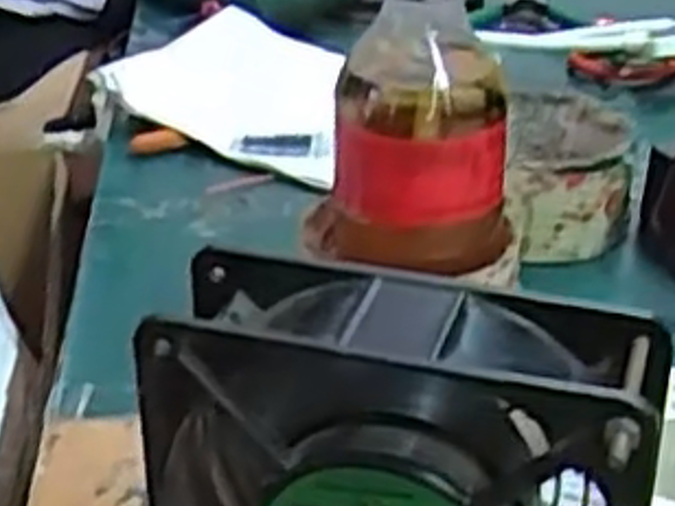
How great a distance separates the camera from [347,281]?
32.0cm

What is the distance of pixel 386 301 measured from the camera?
318 millimetres

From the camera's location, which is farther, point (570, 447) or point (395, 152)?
point (395, 152)

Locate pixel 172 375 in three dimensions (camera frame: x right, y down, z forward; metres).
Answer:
(-0.039, 0.029, 0.309)

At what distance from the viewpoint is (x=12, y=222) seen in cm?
84.1

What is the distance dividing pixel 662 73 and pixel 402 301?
17.96 inches

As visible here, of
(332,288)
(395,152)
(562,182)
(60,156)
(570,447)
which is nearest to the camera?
(570,447)

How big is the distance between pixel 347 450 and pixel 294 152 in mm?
351

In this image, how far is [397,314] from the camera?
0.316 m

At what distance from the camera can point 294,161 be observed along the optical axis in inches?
25.12

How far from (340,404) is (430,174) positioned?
0.453ft

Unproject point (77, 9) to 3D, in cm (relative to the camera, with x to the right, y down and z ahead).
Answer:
(-23.3, -21.8, 119.1)

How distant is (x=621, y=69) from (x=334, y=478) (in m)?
0.477

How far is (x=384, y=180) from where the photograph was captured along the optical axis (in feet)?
1.465

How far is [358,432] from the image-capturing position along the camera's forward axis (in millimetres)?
313

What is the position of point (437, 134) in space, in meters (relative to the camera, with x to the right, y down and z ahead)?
(0.033, -0.040, 0.446)

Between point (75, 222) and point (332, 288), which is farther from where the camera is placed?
point (75, 222)

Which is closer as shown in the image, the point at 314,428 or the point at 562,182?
the point at 314,428

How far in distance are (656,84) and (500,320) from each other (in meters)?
0.464

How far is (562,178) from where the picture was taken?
1.783 ft

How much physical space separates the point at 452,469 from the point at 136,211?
0.327m

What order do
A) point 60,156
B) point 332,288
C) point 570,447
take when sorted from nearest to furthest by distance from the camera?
1. point 570,447
2. point 332,288
3. point 60,156

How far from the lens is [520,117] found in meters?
0.608
